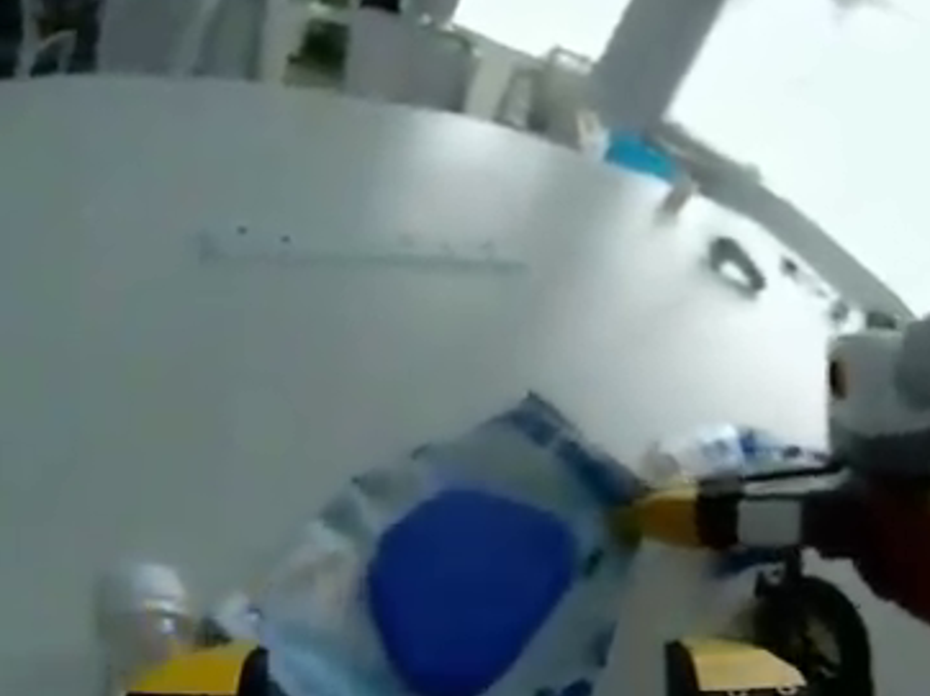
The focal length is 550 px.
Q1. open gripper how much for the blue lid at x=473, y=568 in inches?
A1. Roughly 3.0 inches

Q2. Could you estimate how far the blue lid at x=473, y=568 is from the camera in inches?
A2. Roughly 9.0 inches

